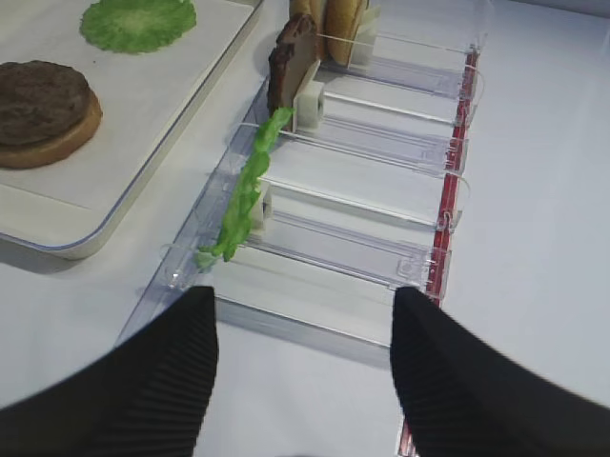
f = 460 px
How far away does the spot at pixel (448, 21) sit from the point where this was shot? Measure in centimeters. approx. 52cm
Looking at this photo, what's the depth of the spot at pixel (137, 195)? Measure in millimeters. approx. 358mm
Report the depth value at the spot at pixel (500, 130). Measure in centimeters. approx. 42cm
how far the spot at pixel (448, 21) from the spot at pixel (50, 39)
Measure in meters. approx. 0.42m
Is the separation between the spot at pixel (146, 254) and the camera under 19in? yes
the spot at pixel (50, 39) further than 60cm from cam no
